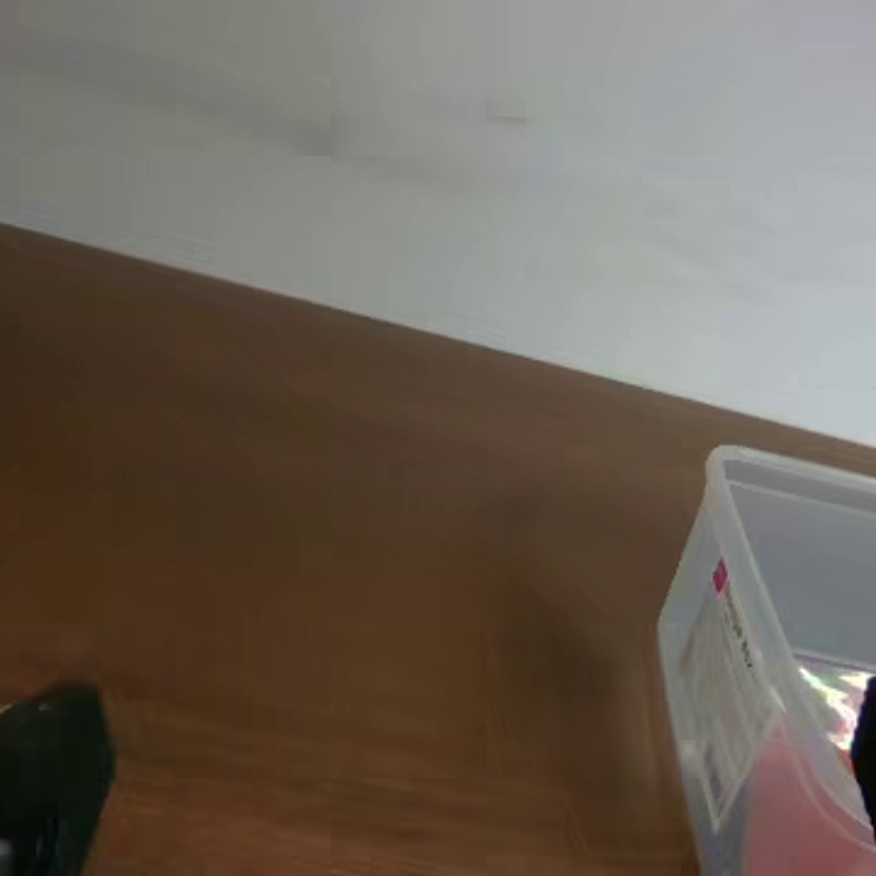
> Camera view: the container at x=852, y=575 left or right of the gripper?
Right for the container.
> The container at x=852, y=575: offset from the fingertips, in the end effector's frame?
Move the gripper 17.1 cm right, 14.9 cm down and 23.5 cm forward.
